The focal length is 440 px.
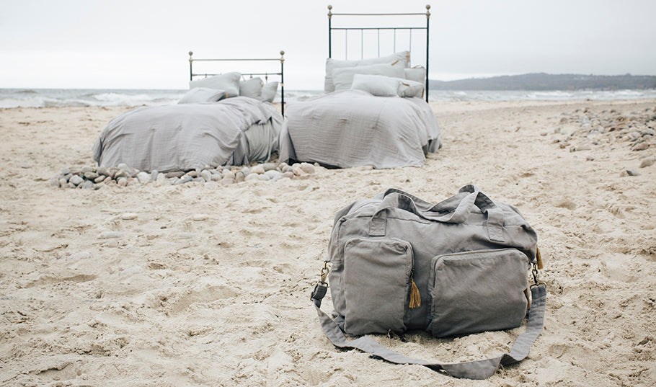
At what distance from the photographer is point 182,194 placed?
2.75 m

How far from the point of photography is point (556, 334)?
1147 mm

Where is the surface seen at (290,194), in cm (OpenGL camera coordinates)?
(-23, 0, -270)

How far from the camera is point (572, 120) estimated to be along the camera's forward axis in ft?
17.0

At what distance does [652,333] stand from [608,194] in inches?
52.2

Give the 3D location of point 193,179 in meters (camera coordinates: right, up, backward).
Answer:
(-0.95, 0.10, -3.08)

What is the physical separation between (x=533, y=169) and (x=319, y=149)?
160 centimetres

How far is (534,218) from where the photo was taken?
205 centimetres

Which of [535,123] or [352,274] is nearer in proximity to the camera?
[352,274]

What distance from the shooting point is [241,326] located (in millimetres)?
1256

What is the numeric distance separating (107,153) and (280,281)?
261 centimetres

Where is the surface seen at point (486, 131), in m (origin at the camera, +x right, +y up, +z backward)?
(1.98, 0.77, -5.45)

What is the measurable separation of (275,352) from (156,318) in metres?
0.41

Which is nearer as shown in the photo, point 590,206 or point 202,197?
point 590,206

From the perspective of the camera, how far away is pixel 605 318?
3.91 ft

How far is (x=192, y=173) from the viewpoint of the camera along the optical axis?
3.14 meters

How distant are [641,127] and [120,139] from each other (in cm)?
431

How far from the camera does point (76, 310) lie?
1330 millimetres

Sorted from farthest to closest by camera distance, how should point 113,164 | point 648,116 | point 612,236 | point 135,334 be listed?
point 648,116 → point 113,164 → point 612,236 → point 135,334

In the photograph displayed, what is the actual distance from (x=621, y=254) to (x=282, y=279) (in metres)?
1.22

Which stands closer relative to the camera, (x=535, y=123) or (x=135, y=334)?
(x=135, y=334)

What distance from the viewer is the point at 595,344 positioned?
42.6 inches

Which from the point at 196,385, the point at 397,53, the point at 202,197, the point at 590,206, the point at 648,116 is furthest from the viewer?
the point at 397,53
